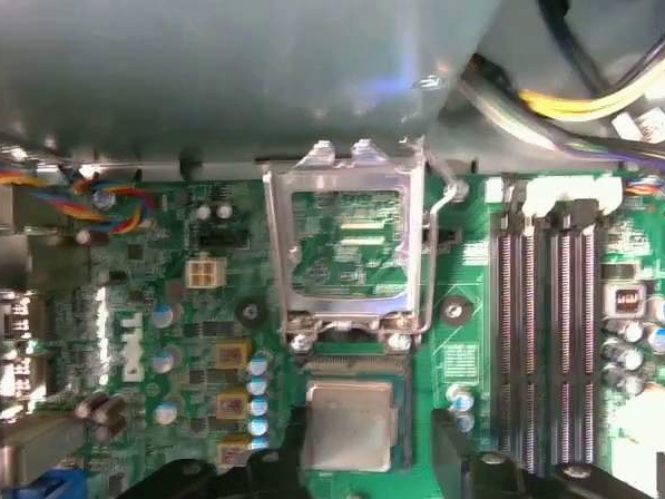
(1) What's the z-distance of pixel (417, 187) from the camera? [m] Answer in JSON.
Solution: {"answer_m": 0.13}
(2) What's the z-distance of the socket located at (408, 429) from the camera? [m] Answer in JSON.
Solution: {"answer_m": 0.16}
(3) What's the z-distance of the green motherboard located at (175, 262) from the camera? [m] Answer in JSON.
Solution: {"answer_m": 0.17}
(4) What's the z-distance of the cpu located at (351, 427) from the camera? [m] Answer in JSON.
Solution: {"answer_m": 0.16}
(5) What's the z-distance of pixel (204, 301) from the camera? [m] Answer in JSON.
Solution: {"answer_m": 0.17}
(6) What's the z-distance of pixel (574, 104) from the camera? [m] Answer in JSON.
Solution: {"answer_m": 0.13}
